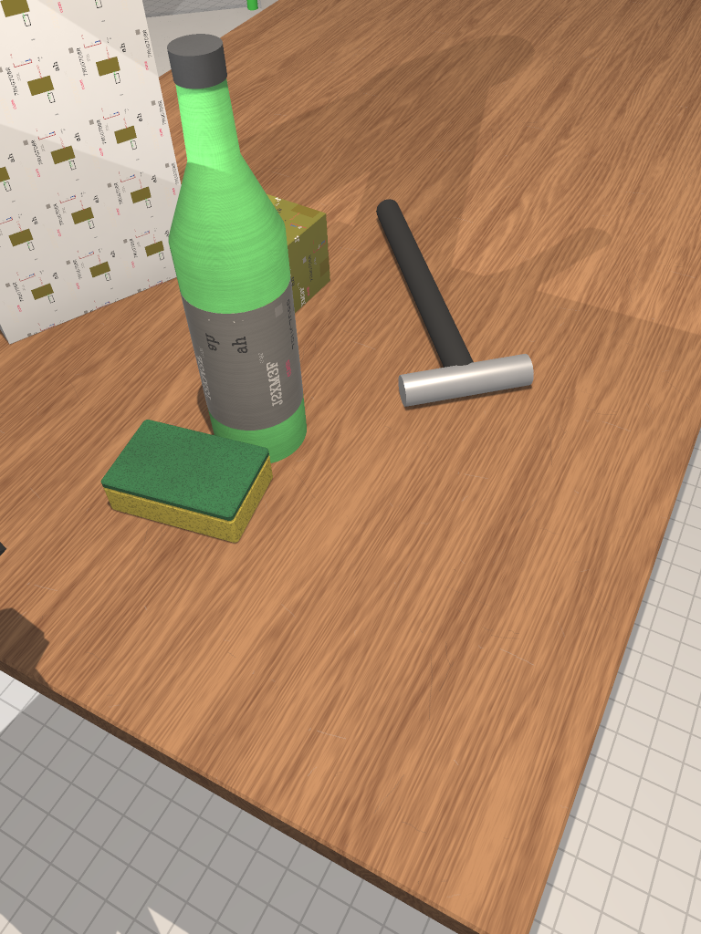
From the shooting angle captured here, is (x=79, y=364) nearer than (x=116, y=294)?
Yes

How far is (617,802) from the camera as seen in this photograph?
117.1 cm

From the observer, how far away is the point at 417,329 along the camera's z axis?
28.75 inches

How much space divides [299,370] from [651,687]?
0.973m

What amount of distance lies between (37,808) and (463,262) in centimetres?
101.4

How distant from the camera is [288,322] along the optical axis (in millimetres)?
548

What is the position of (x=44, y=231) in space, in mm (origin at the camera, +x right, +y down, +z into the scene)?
(-267, -206, 687)

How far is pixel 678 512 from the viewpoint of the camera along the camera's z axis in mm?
1520

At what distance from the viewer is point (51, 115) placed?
0.632 meters

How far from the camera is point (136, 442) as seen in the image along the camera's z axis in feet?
1.971

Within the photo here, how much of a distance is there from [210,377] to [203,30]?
1.793m

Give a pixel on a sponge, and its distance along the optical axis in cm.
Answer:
[189,480], 57.4 cm

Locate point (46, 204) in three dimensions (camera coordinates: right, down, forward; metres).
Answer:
(-0.261, -0.225, 0.674)

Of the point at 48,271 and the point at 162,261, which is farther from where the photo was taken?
the point at 162,261

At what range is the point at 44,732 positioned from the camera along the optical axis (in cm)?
127.1

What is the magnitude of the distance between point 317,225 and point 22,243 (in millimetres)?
259

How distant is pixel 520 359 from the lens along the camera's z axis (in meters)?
0.659

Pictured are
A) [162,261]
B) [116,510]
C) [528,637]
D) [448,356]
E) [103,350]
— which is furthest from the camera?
[162,261]
